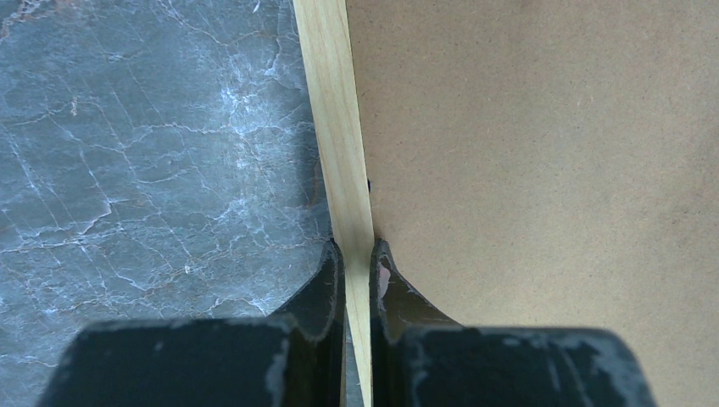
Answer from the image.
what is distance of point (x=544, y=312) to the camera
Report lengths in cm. 17.7 centimetres
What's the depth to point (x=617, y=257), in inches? 6.6 inches
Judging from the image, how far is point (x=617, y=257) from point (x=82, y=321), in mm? 243 millimetres
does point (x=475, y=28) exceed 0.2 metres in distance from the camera no
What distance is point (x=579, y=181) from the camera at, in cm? 14.9 centimetres
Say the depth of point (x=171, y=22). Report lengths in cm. 11.7 centimetres
